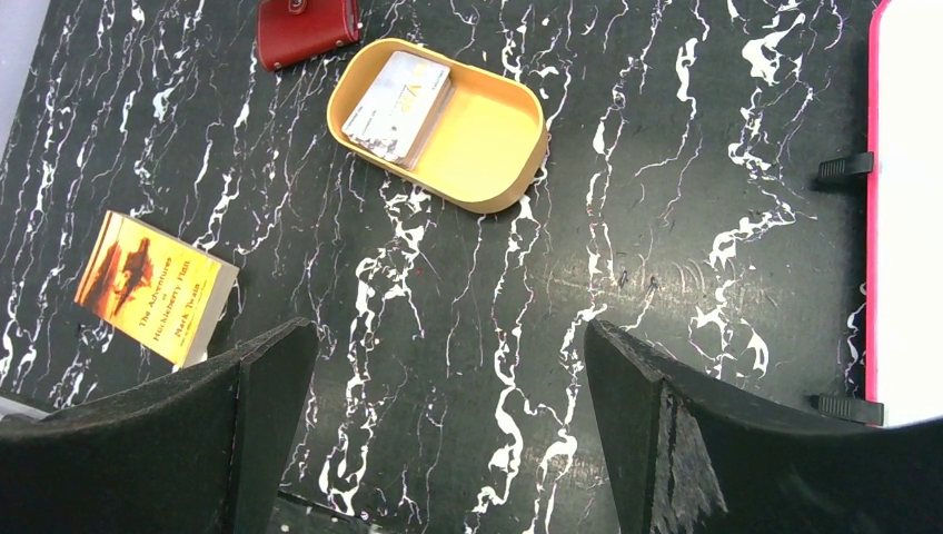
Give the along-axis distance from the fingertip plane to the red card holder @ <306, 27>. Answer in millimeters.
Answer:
411 millimeters
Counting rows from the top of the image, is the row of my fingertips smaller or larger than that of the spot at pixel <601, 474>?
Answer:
smaller
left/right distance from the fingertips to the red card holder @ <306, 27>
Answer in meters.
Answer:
left: 0.152 meters
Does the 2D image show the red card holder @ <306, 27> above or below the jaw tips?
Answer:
above
